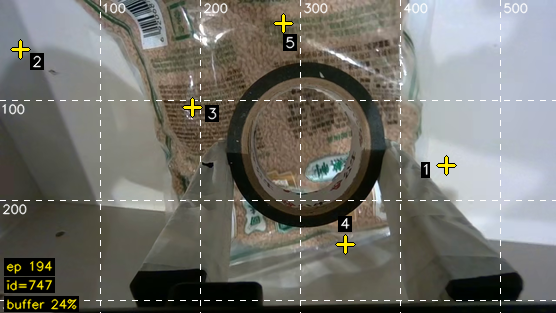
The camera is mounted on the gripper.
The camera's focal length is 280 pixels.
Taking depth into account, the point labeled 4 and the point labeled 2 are 0.32 m apart.
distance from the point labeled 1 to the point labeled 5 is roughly 0.20 m
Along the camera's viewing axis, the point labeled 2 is 0.23 m out.
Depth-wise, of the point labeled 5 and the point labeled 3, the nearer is the point labeled 5.
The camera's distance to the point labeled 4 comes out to 0.26 m.
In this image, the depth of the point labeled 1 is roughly 0.25 m.
